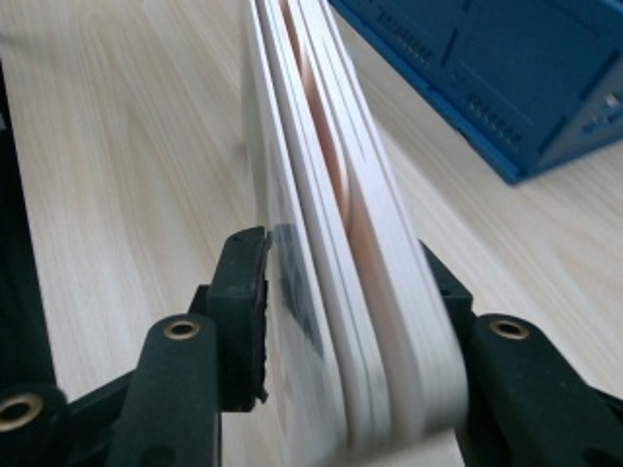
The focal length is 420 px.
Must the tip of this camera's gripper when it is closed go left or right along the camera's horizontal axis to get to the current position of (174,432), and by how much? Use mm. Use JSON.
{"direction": "left", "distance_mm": 17}

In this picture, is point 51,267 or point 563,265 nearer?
point 51,267

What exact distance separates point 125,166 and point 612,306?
0.260m

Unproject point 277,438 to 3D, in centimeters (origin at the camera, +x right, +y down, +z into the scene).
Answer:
(-1.3, 8.0, 16.4)

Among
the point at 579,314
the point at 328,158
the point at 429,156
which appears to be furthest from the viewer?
the point at 429,156

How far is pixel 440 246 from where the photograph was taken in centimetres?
22.2

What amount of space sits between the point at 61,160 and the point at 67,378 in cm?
12.6

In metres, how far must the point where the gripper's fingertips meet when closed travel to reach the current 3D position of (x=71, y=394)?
0.125

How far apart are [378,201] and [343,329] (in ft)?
0.084

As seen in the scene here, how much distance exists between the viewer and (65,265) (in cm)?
19.5

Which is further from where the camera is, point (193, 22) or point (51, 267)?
point (193, 22)

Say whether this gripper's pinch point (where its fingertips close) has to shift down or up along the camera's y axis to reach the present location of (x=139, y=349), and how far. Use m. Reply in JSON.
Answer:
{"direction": "down", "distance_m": 0.043}

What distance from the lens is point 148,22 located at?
0.310m

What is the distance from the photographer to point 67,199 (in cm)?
21.6

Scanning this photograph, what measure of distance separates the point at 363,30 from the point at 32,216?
0.256m

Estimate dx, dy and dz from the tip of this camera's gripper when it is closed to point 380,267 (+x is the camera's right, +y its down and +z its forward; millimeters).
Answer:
(11, 0, -38)

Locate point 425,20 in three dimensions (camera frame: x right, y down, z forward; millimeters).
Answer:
(71, -133, 268)

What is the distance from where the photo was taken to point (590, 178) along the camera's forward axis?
25.9 centimetres

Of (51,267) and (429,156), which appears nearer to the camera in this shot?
(51,267)

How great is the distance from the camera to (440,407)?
66 millimetres

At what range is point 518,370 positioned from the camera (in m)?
0.063

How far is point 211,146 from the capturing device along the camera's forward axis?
245 mm

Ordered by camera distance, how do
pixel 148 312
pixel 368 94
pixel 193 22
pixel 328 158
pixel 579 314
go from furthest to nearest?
1. pixel 193 22
2. pixel 368 94
3. pixel 579 314
4. pixel 148 312
5. pixel 328 158

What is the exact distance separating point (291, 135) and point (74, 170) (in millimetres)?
188

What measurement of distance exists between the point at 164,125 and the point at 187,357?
0.719 feet

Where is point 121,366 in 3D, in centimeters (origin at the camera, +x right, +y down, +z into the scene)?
(-8.0, 5.6, 17.2)

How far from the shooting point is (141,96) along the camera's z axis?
0.265m
